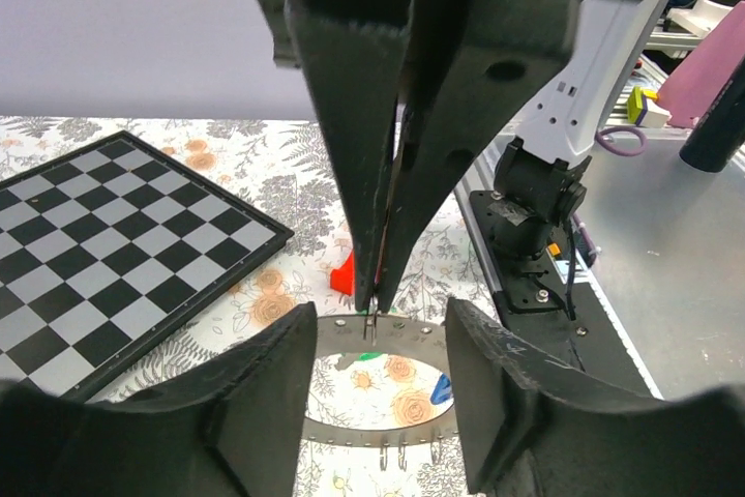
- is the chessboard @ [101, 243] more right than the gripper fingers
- no
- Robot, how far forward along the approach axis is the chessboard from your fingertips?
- approximately 8.8 inches
